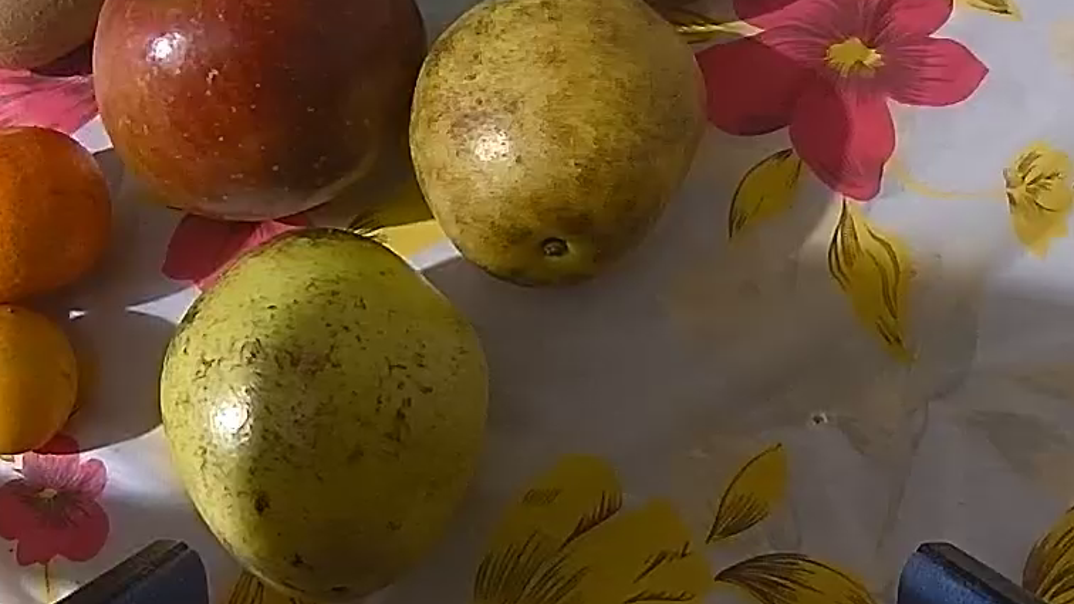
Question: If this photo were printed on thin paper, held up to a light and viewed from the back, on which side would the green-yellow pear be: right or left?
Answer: right

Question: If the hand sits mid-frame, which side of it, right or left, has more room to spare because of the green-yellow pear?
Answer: right

